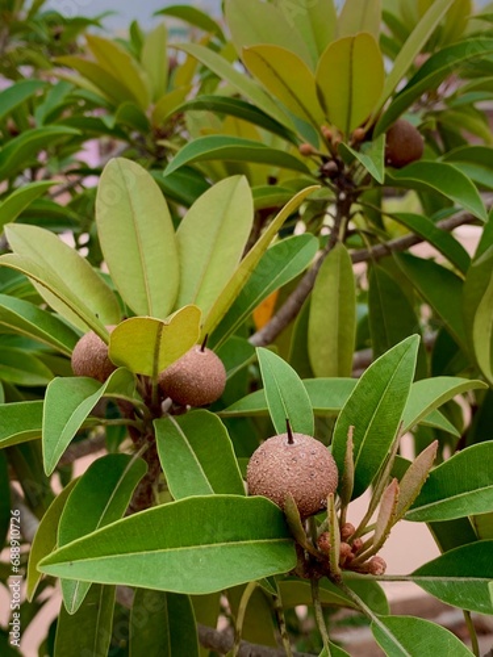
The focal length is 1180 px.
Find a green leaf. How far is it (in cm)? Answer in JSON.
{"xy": [184, 545], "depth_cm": 46.5}
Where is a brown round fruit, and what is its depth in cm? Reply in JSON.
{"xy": [293, 472], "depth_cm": 50.3}
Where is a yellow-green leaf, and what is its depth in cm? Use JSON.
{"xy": [350, 80], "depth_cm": 73.2}
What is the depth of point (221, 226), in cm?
65.1
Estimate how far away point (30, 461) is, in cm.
86.8
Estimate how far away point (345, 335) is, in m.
0.75
